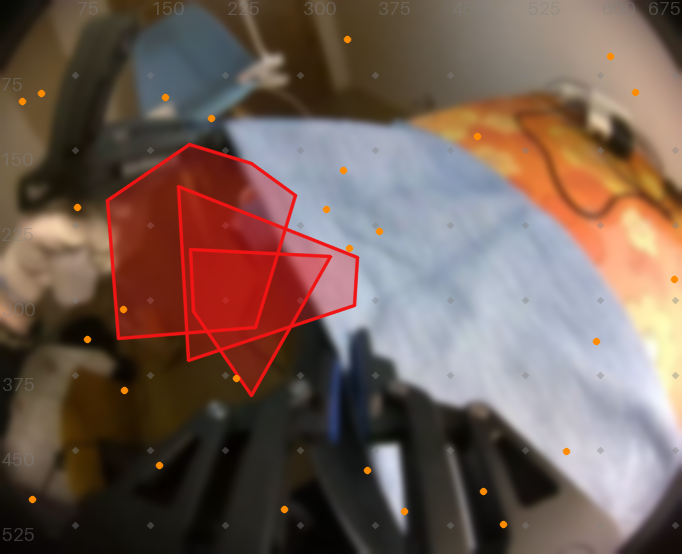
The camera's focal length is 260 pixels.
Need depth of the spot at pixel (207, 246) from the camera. Roughly 833 mm.
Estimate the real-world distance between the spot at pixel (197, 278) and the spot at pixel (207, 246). Roughly 124 mm.
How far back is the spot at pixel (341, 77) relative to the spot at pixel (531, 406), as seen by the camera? Roughly 1051 mm.
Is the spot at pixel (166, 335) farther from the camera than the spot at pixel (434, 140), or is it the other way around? The spot at pixel (166, 335).
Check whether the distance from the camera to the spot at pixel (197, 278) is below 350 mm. No.
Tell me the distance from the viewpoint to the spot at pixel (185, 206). Roughly 1016 mm.
